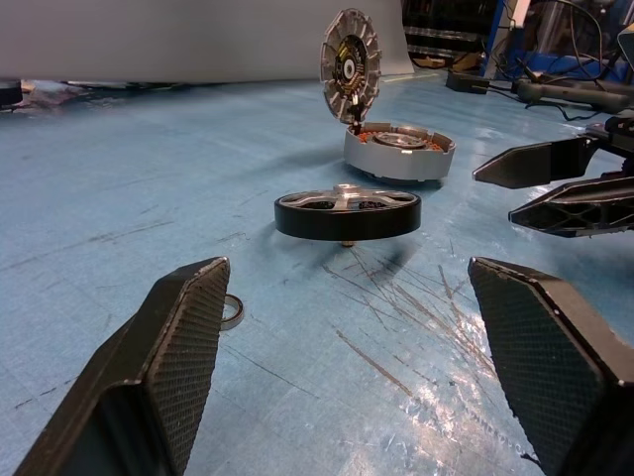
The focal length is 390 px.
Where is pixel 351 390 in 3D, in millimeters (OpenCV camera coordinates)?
(13, 54, 140)

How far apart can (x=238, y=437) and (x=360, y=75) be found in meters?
0.297

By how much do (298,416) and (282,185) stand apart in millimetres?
198

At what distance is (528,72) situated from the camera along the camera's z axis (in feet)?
3.299

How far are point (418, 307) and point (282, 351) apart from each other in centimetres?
7.0

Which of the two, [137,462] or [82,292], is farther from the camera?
[82,292]

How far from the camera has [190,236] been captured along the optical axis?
0.221 meters

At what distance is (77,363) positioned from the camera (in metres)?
0.138

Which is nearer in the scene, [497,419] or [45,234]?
[497,419]

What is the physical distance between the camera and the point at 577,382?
6.4 centimetres

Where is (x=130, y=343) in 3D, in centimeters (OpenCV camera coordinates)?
(-3.2, 1.8, 6.7)

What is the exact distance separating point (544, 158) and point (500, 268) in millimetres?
189

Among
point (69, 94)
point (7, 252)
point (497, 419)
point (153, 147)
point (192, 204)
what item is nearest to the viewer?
point (497, 419)

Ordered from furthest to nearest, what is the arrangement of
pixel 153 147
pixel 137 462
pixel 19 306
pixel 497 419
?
1. pixel 153 147
2. pixel 19 306
3. pixel 497 419
4. pixel 137 462

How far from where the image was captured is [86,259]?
192mm

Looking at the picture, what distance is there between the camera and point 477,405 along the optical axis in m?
0.139

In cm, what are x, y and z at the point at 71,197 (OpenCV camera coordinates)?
(-15.6, -2.8, 24.6)

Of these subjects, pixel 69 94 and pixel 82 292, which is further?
pixel 69 94

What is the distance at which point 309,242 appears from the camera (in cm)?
22.9

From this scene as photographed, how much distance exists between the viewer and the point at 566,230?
204 mm

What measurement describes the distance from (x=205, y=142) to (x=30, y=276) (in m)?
0.226

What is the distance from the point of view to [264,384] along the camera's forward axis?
0.138 m
